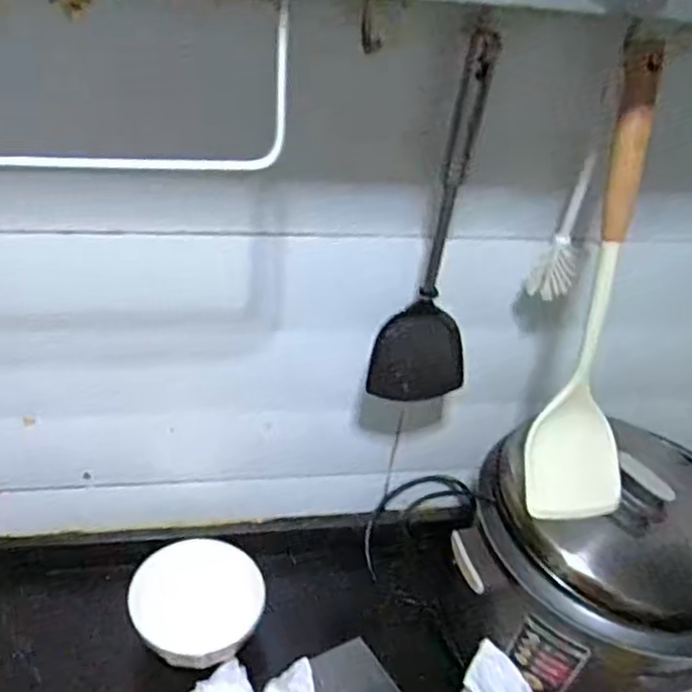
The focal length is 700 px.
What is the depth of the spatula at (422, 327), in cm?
58.0
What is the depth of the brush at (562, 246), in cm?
61.2
